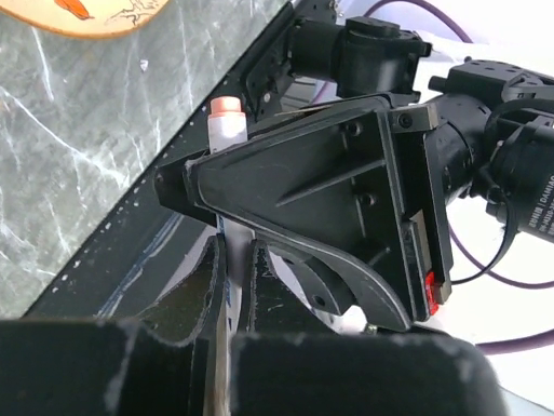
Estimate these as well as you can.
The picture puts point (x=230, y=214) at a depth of thirteen centimetres.
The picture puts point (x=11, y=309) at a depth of thirty centimetres.
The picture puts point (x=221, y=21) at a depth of thirty-eight centimetres.
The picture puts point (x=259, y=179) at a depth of fourteen centimetres.
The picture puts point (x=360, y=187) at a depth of seventeen centimetres.
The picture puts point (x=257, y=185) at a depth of fourteen centimetres.
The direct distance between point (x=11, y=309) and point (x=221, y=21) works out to thirty centimetres.
